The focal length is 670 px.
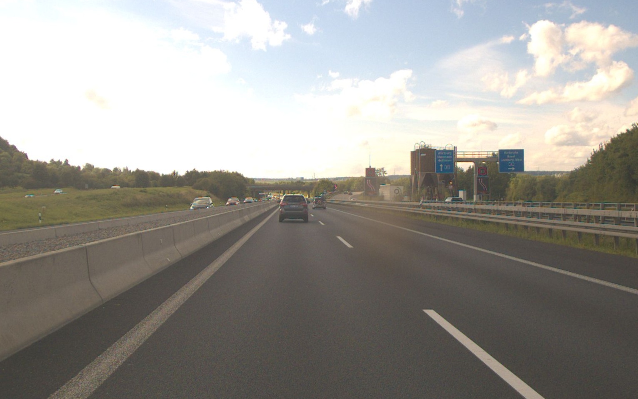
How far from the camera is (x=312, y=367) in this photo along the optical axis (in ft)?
20.3

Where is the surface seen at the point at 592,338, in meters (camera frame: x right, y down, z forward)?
(3.04, 1.48, 7.56)

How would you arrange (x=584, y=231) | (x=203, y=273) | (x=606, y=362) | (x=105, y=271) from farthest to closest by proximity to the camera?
(x=584, y=231)
(x=203, y=273)
(x=105, y=271)
(x=606, y=362)

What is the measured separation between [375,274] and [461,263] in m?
3.43

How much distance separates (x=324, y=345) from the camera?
709 cm

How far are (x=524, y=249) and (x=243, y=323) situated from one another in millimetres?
13645

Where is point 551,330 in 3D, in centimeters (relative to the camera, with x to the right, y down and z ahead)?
(275, 147, 800)

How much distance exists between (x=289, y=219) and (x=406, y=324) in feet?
108

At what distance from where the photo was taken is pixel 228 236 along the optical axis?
26.3 m

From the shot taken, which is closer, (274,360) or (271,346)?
(274,360)

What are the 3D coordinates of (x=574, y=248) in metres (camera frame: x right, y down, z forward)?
(7.84, 1.43, 20.83)

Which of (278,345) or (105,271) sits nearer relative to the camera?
(278,345)

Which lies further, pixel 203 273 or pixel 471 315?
pixel 203 273

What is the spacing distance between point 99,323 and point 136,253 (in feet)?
13.3

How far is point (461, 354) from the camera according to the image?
22.1 feet

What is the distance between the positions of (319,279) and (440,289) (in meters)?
2.39

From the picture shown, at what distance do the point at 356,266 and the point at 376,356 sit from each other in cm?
874

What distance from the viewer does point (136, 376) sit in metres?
5.79

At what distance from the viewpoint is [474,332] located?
7.87m

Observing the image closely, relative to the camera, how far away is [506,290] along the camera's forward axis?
11.3m

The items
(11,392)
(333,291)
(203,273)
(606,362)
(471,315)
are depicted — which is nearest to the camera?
(11,392)

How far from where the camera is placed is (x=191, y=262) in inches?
618

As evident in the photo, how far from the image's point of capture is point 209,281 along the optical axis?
12.3 meters
